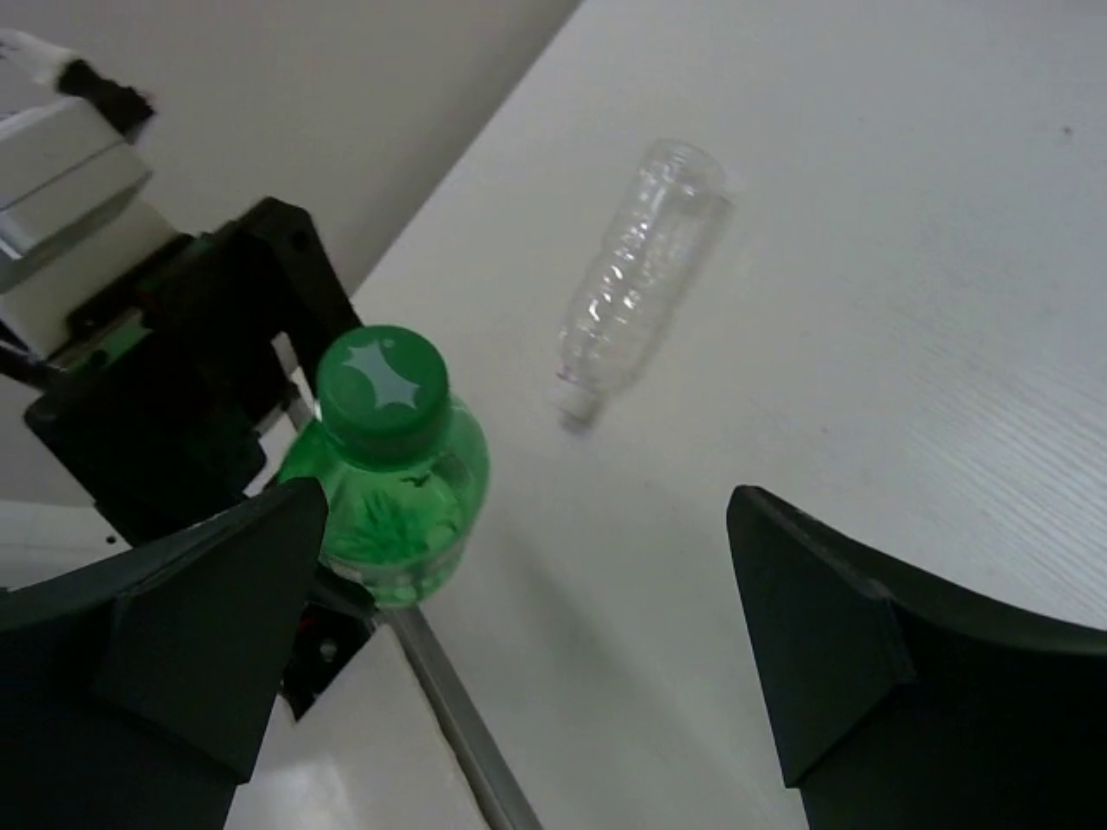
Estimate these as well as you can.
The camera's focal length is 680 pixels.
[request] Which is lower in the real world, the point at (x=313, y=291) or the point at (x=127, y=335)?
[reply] The point at (x=313, y=291).
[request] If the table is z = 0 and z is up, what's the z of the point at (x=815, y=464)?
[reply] Approx. 0.000 m.
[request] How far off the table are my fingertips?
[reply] Approx. 0.295 m.
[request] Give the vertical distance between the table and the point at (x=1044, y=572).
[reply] Approx. 0.000 m.
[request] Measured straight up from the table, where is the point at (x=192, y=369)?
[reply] Approx. 0.306 m.
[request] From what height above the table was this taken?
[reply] Approx. 0.410 m.
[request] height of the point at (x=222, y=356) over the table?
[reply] Approx. 0.297 m.
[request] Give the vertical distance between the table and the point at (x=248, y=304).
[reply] Approx. 0.296 m.
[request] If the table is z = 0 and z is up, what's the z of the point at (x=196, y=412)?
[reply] Approx. 0.295 m.
